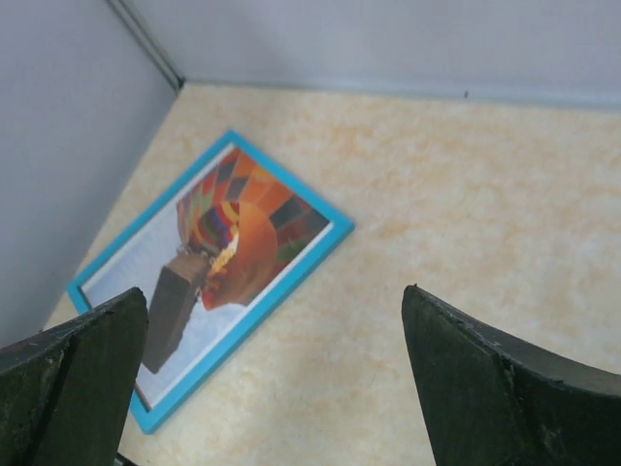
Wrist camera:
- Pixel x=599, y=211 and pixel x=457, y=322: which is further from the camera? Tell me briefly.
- Pixel x=599, y=211 is the farther one.
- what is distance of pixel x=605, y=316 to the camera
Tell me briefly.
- It's about 20.1 in away.
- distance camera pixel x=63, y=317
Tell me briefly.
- About 29.6 in from the camera.
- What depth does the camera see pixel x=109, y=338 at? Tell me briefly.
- Roughly 4.3 in.
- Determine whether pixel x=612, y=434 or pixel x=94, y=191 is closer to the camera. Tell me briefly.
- That's pixel x=612, y=434.
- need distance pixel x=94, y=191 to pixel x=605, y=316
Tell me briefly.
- About 35.3 in.
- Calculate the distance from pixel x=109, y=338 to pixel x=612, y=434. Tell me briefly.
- Approximately 4.2 in.
